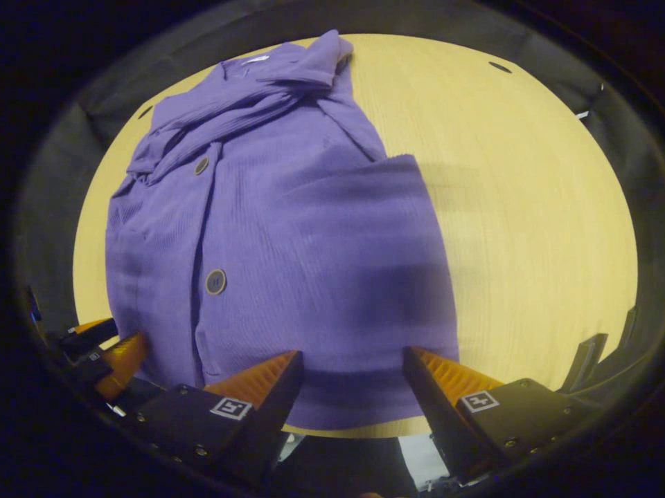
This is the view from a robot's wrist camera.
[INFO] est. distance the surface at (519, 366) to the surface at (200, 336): 23.7 cm
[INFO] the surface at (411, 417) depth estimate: 10.4 cm
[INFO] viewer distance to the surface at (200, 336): 12.4 cm
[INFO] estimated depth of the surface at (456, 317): 11.7 cm
